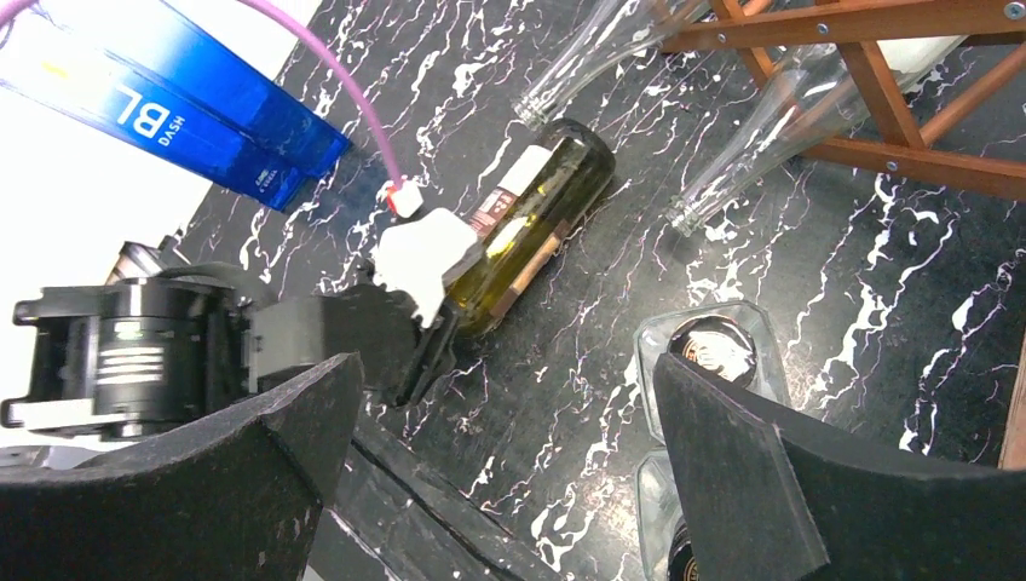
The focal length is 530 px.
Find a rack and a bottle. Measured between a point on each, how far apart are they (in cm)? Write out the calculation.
Rack: pixel (853, 23), depth: about 27.7 cm
Bottle: pixel (557, 178), depth: about 42.3 cm
Gap across the image: about 15.6 cm
Depth gap = 42.3 - 27.7 = 14.6 cm
Total distance = sqrt(gap across the image^2 + depth gap^2) = sqrt(15.6^2 + 14.6^2) = 21.4 cm
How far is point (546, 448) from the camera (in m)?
0.46
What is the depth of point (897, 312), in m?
0.39
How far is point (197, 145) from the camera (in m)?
0.50
